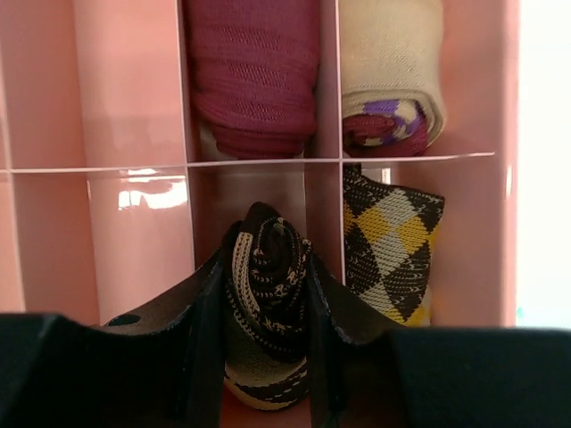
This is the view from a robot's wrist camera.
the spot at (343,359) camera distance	5.6 centimetres
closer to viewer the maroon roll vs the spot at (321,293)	the spot at (321,293)
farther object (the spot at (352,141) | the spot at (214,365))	the spot at (352,141)
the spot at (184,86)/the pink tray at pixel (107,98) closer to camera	the spot at (184,86)
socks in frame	yes
